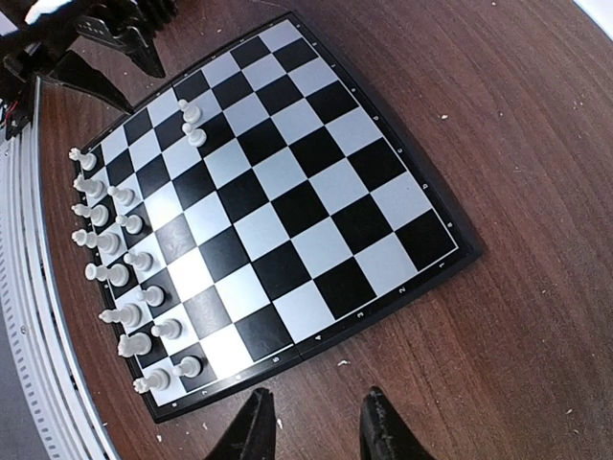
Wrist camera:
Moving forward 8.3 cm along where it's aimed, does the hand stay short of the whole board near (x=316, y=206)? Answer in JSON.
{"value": true}
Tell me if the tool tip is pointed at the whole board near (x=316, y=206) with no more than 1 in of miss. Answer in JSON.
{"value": true}
